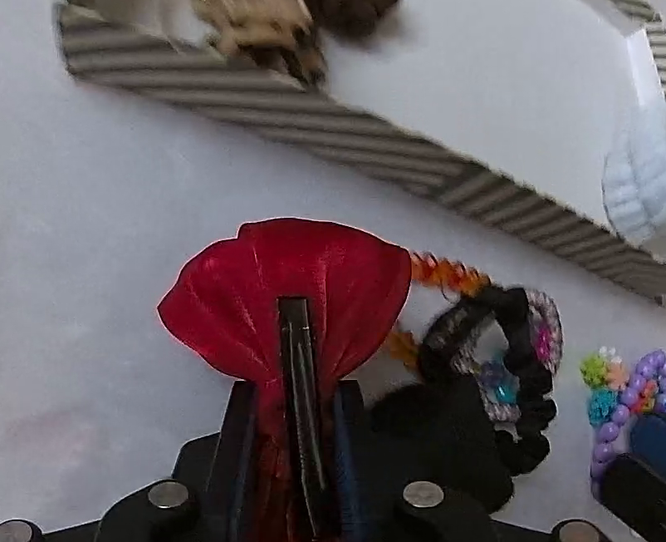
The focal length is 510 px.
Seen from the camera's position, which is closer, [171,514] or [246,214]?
[171,514]

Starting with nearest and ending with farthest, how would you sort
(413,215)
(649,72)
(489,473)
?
(489,473) → (413,215) → (649,72)

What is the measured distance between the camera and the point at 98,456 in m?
0.13

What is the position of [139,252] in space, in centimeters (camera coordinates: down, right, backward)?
(-0.6, -6.1, -15.4)

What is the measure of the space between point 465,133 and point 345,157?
7.2cm

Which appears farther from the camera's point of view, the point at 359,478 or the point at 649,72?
the point at 649,72

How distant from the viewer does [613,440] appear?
19.9 cm

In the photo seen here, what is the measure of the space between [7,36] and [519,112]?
0.776 feet

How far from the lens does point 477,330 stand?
0.17m

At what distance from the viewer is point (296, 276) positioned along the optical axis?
0.397 ft

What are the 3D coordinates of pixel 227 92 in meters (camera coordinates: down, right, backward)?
(-0.058, -0.034, -0.156)

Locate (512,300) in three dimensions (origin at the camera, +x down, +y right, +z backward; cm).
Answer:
(1.0, 6.0, -16.4)

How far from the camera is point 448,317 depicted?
6.51 inches

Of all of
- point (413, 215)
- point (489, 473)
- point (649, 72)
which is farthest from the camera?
point (649, 72)

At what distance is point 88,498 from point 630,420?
0.24 meters

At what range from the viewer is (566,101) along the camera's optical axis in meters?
0.26

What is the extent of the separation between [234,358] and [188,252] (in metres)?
0.06

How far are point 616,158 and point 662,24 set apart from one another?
162mm

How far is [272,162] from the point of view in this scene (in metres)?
0.18

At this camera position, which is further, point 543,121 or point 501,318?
point 543,121

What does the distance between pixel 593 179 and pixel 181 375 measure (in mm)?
230

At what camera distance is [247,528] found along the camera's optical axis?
80 millimetres

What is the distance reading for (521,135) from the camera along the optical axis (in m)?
0.24
